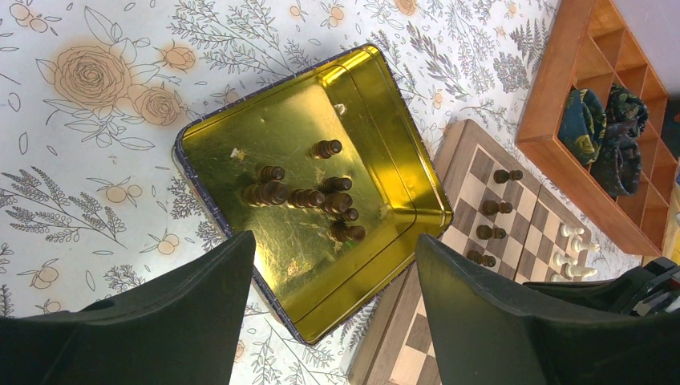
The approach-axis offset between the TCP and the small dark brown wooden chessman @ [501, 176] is 0.174 meters.
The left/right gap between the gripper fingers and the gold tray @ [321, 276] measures 0.015 meters to the left.
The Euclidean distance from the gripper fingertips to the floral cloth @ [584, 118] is 0.415 meters.
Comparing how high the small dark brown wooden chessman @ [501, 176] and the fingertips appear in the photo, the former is higher.
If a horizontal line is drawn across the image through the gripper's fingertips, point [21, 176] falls above it.
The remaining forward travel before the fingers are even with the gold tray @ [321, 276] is 0.054 meters.
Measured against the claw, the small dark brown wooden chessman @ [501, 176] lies right.
